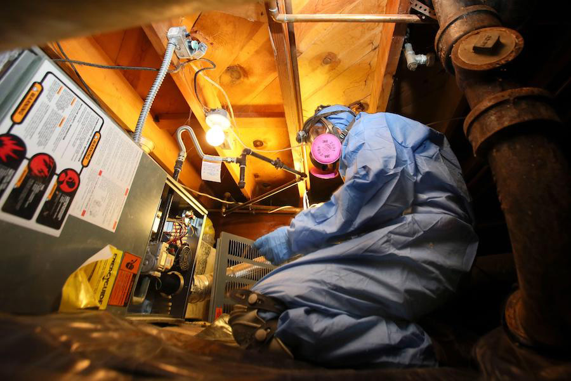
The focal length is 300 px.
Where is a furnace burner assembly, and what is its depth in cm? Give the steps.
Location: (169, 258)
Edge pixels: (155, 316), (184, 193)
Span in pixels = sqrt((184 - 155)^2 + (316 - 193)^2) = 126 px
True span: about 45.3 cm
Depth = focal length * true span / span in pixels = 300 * 45.3 / 126 = 107.9 cm
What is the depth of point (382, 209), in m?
0.78
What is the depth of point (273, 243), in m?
1.01
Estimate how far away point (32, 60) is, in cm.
57.0
